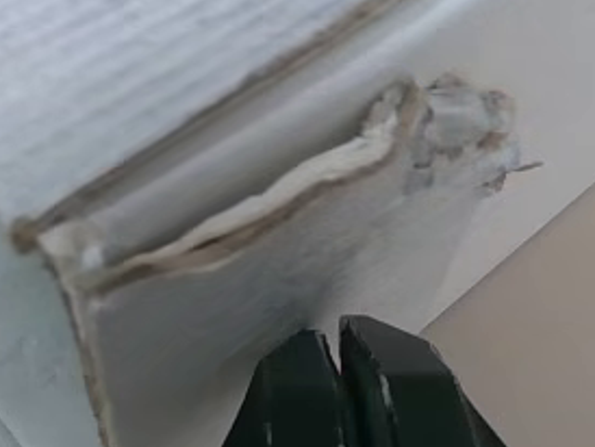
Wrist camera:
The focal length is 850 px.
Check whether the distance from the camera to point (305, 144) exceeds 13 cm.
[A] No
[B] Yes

[A] No

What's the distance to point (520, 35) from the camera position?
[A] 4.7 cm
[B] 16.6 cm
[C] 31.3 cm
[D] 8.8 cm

[D] 8.8 cm

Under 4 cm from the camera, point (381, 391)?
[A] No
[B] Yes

[A] No

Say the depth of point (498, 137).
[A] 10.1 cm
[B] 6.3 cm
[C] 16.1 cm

[A] 10.1 cm

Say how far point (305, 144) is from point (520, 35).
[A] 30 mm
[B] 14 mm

[A] 30 mm

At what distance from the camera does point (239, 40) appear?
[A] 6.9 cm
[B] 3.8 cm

[A] 6.9 cm

